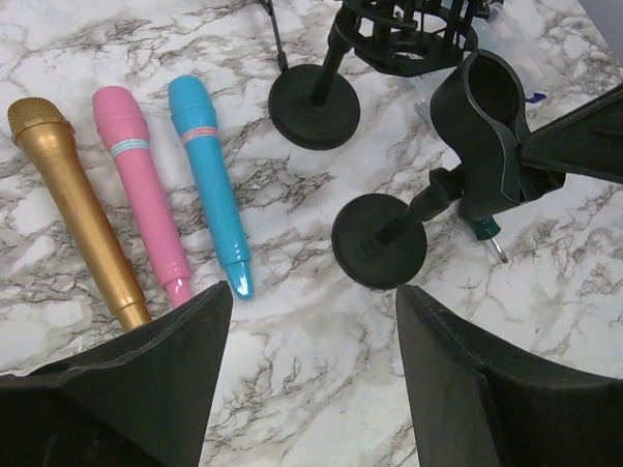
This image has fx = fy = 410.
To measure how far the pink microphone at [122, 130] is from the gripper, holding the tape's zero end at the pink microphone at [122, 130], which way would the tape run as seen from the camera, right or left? Right.
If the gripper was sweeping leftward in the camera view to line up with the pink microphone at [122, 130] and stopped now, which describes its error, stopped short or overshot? Stopped short.
